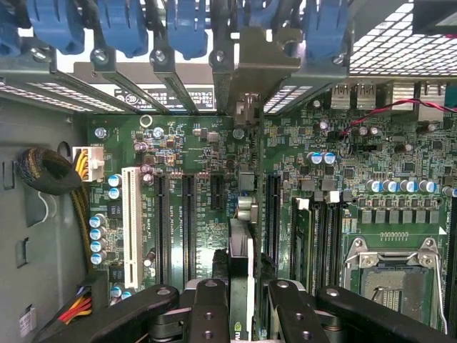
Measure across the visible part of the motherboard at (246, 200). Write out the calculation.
Real size ≈ 27.4 cm
Edges: (90, 184), (450, 221)
Size in pixels = √((450 − 90)² + (221 − 184)²) = 362 px
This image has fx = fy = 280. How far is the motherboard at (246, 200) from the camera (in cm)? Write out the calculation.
Distance = focal length × real size / size in pixels = 280 × 27.4 / 362 = 21.2 cm
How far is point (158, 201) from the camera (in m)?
0.21
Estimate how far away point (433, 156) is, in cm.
21.0
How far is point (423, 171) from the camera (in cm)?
21.1
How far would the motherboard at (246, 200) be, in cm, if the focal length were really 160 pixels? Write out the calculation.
Distance = focal length × real size / size in pixels = 160 × 27.4 / 362 = 12.1 cm
